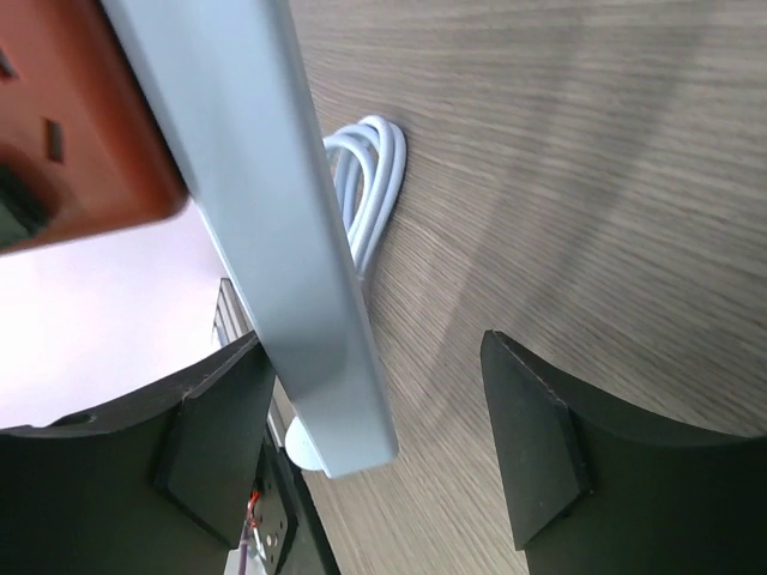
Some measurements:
### Hey, the gripper's getting a bit close to the strip at [282, 229] — which way should it scoot sideways to back off?
right

### Which direction on screen, down or up, brings the strip at [282, 229] to the cube at [72, 133]?
up

### In the frame, are the gripper jaws left or right of the cube at [72, 133]?
right

